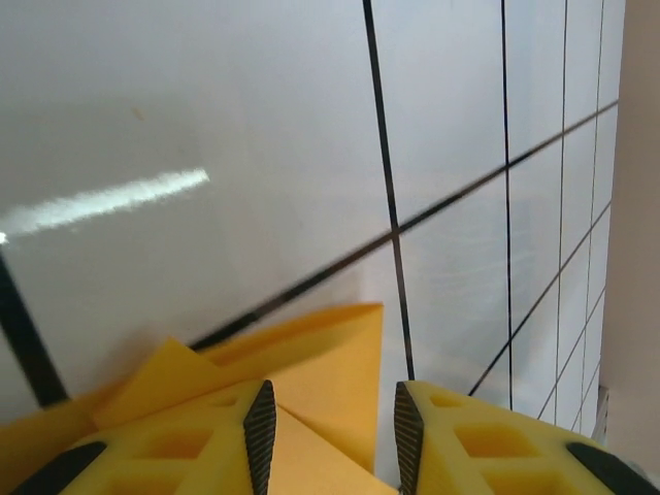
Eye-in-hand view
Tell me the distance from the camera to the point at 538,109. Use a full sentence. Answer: As far as I can tell, the point at 538,109 is 8.9 inches from the camera.
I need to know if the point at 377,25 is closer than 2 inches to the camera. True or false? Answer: False.
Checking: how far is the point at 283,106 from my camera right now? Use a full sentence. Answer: In camera coordinates, the point at 283,106 has a depth of 3.7 inches.
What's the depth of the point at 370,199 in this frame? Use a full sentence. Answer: The range from the camera to the point at 370,199 is 4.8 inches.
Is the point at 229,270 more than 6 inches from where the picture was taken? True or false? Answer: False.
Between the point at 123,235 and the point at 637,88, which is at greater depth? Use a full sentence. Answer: Given the point at 123,235 and the point at 637,88, the farther one from the lens is the point at 637,88.
